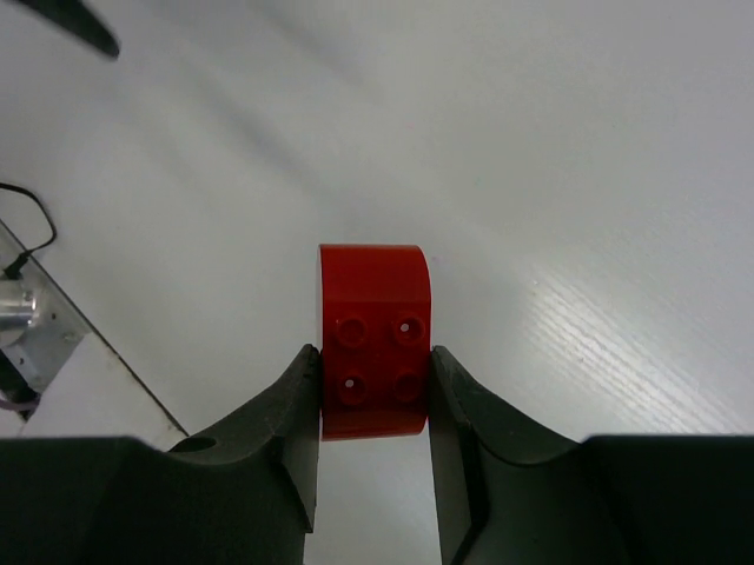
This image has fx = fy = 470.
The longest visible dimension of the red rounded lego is 5.8 centimetres.
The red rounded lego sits 13.6 centimetres from the camera.
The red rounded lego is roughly 3.1 centimetres across.
